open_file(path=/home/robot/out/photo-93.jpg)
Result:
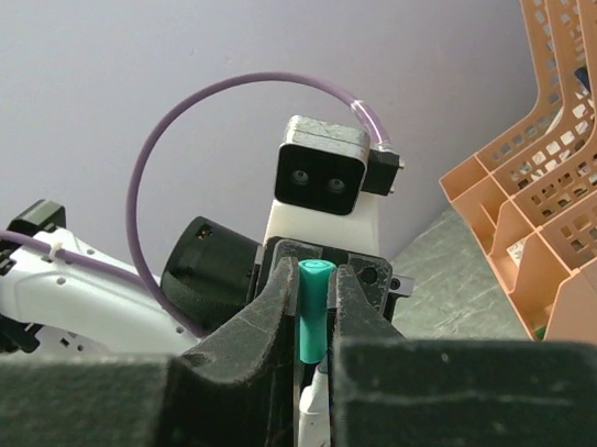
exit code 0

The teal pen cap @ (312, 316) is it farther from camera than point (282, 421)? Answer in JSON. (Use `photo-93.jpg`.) {"answer": true}
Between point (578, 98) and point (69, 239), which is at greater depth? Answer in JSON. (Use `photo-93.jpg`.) {"answer": "point (578, 98)"}
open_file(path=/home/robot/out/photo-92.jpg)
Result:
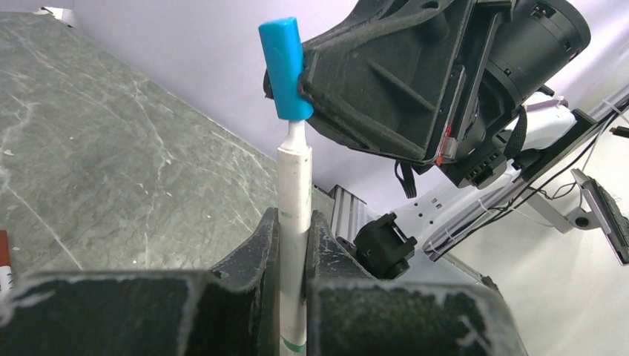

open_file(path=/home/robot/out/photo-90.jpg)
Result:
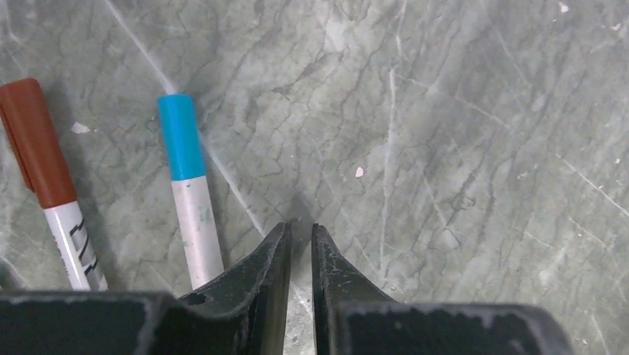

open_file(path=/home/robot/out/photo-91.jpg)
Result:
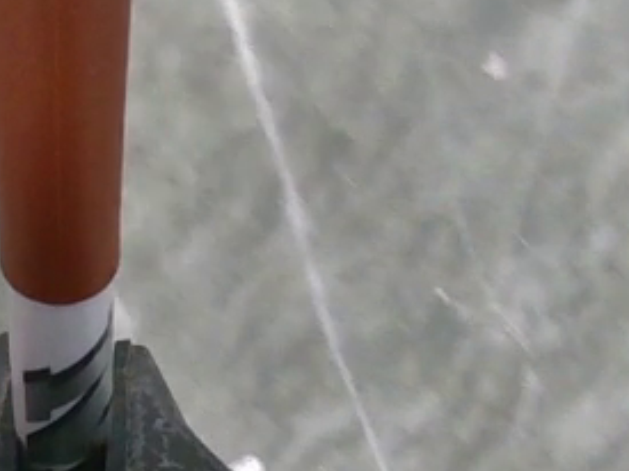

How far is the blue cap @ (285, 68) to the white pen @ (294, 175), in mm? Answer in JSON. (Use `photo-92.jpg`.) {"answer_mm": 34}
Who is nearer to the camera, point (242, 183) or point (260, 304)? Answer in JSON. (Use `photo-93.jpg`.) {"answer": "point (260, 304)"}
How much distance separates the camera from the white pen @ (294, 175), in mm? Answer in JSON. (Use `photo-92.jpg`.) {"answer_mm": 108}
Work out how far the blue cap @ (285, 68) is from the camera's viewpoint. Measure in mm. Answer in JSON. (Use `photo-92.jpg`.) {"answer_mm": 94}
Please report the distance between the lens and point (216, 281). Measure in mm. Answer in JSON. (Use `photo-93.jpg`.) {"answer_mm": 310}
